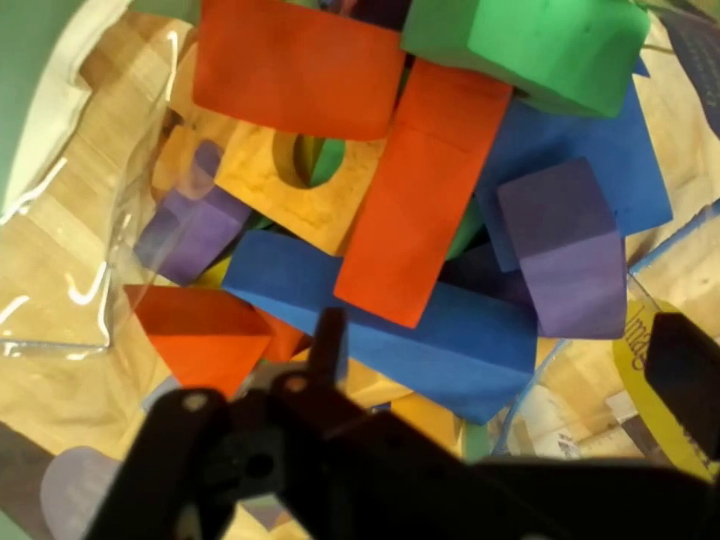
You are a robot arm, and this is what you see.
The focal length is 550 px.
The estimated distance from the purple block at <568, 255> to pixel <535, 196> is 3cm.
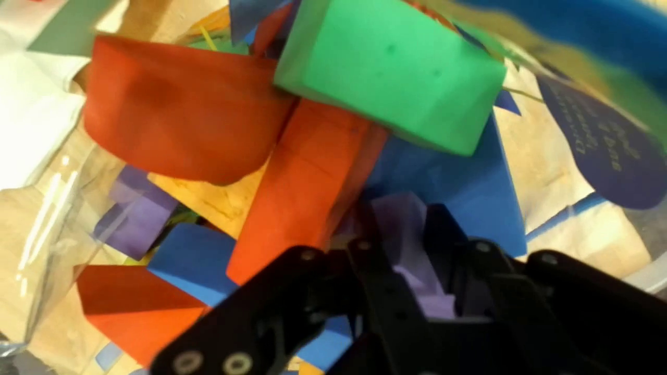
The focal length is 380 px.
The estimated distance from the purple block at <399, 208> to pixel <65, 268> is 39cm.
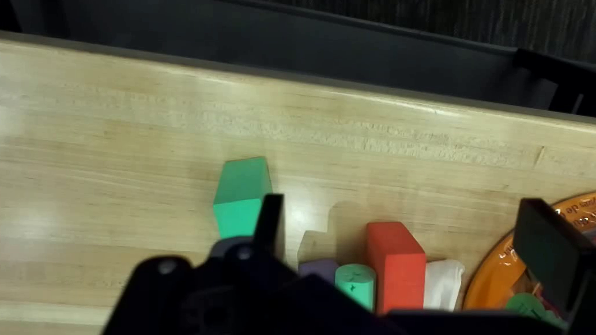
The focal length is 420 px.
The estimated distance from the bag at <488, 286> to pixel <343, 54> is 87cm.
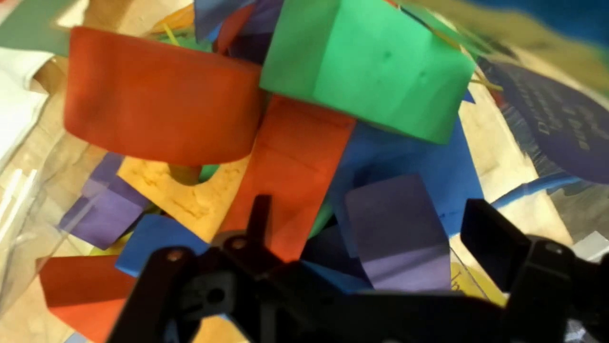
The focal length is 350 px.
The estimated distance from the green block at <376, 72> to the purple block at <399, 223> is 7cm.
